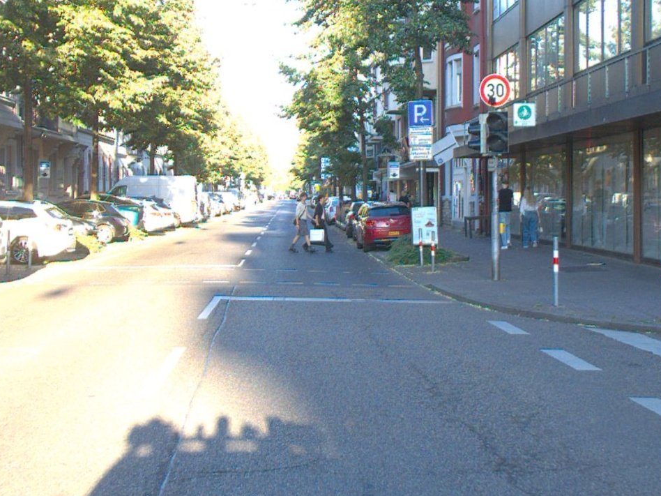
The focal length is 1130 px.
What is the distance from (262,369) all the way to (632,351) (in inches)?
160

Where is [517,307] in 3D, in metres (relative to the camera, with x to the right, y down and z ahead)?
(2.65, 0.81, 16.20)

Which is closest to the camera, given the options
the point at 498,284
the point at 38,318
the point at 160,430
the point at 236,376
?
the point at 160,430

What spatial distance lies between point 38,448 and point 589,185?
2353 centimetres

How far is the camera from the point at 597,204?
2792 centimetres

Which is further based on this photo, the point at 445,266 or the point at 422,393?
the point at 445,266

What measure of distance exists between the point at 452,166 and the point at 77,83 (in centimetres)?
1875

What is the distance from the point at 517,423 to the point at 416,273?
1675 cm

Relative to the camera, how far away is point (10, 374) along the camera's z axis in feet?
31.7

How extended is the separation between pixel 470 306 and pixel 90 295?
19.6 ft

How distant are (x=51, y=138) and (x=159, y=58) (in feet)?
49.2

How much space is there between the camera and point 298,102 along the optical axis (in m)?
51.7

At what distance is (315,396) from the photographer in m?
8.68

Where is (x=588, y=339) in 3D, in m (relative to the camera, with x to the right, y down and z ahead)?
(2.88, 0.97, 12.70)

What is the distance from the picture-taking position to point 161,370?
989cm

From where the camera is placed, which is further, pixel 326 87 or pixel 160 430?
pixel 326 87

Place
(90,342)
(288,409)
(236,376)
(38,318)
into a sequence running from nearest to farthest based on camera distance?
(288,409)
(236,376)
(90,342)
(38,318)

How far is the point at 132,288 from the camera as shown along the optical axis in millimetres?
19205

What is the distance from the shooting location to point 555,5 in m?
31.9

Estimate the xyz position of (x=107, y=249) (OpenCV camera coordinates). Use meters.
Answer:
(-6.73, 0.05, 33.92)

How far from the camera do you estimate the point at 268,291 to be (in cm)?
1889

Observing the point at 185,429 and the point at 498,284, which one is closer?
the point at 185,429

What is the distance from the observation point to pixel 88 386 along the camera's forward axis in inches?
359
